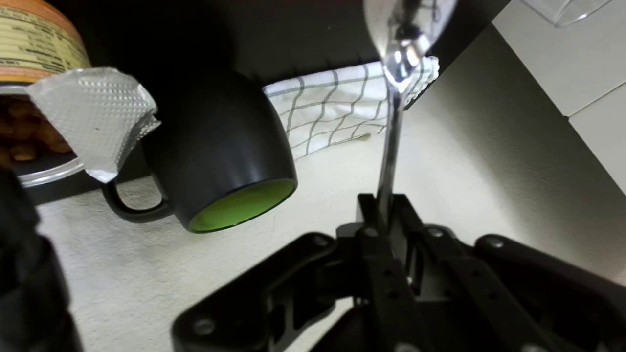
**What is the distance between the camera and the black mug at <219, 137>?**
0.231 m

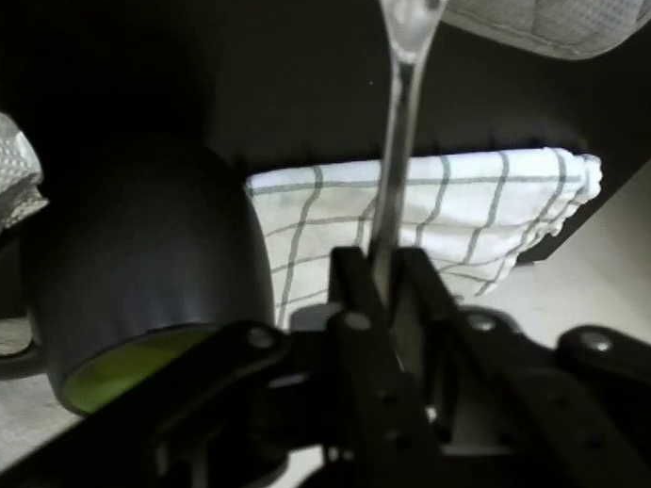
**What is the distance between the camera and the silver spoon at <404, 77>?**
0.149 m

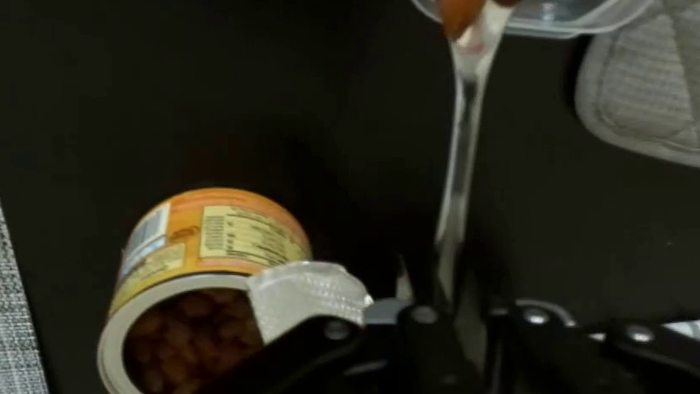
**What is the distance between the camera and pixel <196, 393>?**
0.101 m

